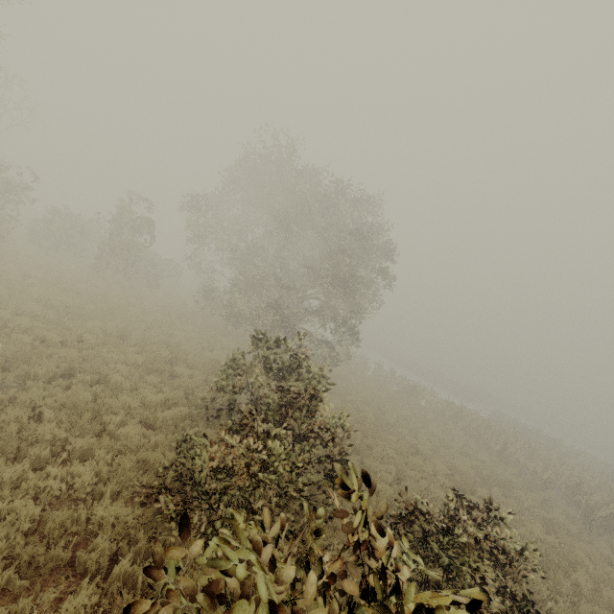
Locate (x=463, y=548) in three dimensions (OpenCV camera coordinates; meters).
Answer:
(2.66, 4.09, 5.20)

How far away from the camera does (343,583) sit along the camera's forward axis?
232 cm

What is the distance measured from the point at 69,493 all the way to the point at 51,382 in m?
3.91

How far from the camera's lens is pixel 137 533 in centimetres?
487

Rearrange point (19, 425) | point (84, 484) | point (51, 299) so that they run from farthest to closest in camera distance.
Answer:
1. point (51, 299)
2. point (19, 425)
3. point (84, 484)

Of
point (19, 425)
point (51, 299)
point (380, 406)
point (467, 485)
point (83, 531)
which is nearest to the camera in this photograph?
point (83, 531)

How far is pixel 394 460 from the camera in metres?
11.6

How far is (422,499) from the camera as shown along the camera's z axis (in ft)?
18.0

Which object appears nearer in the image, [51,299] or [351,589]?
[351,589]

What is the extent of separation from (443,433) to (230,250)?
18.1 metres

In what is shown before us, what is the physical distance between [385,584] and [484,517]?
5578 millimetres

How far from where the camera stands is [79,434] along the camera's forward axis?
6555 mm

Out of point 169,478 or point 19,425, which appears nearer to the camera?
point 169,478

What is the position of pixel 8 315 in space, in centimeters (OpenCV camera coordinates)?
(-935, 26, 960)

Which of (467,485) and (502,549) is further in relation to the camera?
(467,485)

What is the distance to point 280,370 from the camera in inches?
326

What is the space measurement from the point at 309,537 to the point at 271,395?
4136 millimetres

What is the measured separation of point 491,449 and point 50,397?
2307cm

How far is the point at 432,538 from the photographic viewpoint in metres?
5.09

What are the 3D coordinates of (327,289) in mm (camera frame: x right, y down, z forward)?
(1146, -986, 17062)

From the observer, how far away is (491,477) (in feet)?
45.4
